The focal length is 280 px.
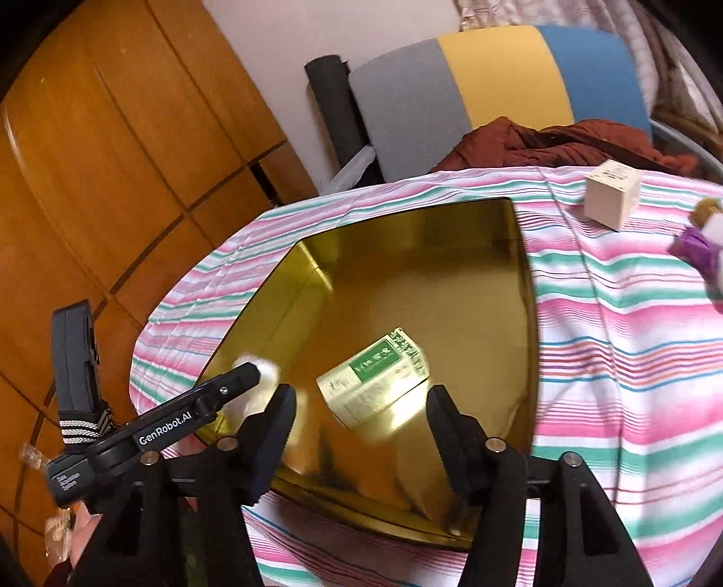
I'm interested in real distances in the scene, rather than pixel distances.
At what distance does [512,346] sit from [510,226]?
12.5 centimetres

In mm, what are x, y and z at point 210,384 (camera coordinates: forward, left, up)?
(155, 95, -43)

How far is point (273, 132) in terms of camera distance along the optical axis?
109.8cm

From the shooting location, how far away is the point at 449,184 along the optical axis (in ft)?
1.26

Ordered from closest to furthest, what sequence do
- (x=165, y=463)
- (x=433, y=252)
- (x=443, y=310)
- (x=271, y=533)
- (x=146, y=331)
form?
(x=165, y=463)
(x=271, y=533)
(x=443, y=310)
(x=433, y=252)
(x=146, y=331)

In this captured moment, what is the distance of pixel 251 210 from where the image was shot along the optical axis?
1.01 metres

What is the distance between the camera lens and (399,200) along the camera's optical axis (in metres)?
0.42

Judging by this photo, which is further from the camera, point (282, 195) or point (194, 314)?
point (282, 195)

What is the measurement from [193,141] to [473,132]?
92.0 centimetres

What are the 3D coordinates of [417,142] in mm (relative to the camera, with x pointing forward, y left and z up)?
(819, -202, 609)

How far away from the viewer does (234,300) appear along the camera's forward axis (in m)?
0.44

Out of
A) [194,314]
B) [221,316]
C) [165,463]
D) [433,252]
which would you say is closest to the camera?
[165,463]

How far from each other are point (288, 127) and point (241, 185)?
0.50 m

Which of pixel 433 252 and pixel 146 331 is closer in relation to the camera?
pixel 433 252

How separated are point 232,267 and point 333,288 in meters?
0.36

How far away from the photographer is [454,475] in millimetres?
73

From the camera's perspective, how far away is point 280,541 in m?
0.15

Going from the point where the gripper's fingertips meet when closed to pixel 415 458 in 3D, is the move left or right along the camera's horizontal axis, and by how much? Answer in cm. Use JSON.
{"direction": "right", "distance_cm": 3.5}

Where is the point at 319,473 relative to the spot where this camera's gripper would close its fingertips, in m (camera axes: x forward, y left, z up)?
(0.048, 0.030, -0.077)

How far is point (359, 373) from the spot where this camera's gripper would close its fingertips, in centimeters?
5.0

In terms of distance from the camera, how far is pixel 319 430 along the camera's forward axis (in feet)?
0.67

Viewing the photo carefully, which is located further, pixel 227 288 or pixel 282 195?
pixel 282 195

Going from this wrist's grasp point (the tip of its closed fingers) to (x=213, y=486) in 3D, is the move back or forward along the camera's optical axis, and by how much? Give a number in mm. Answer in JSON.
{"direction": "back", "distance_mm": 73}

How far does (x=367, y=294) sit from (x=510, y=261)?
0.15 meters

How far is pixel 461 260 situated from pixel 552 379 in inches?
6.14

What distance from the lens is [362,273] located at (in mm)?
324

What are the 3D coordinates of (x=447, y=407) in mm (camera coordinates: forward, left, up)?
(96, -33, -34)
